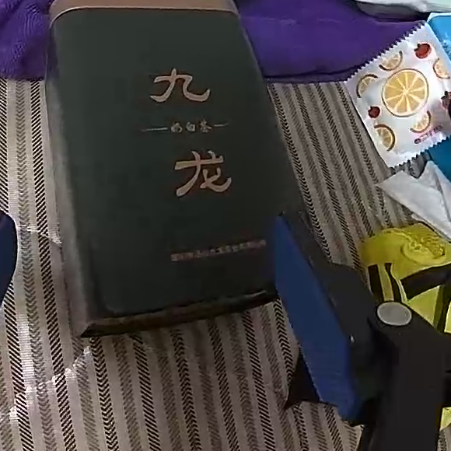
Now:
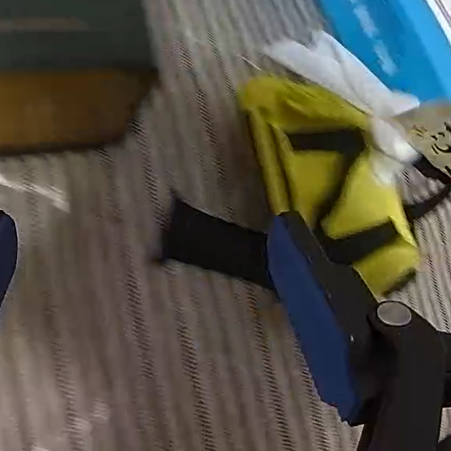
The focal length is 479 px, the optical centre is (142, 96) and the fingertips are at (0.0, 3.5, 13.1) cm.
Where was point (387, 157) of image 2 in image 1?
out of view
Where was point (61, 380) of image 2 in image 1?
out of view
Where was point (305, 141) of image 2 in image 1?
[416, 283]
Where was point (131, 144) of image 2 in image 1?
[270, 307]
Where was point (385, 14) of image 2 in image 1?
out of view
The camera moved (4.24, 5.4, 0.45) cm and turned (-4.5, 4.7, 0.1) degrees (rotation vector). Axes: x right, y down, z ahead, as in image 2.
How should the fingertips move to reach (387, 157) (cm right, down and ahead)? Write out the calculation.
Match in image 1: out of view, so can't triangulate
Depth ≈ 19.6 cm
Right of the camera ≈ 11.2 cm
Down from the camera ≈ 2.8 cm
Offset = (right, down, depth) - fingertips = (11.2, 2.8, 19.6) - (0.0, 3.5, 13.1) = (11.2, -0.7, 6.5) cm
Is that point where the fingertips would close? no
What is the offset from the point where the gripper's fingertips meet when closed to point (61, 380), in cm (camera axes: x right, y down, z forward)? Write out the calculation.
Match in image 1: out of view, so can't triangulate
Depth ≈ 14.3 cm
Right of the camera ≈ -2.8 cm
Down from the camera ≈ 9.8 cm
Offset = (right, down, depth) - fingertips = (-2.8, 9.8, 14.3) - (0.0, 3.5, 13.1) = (-2.8, 6.3, 1.2) cm
Is that point where the fingertips would close? no
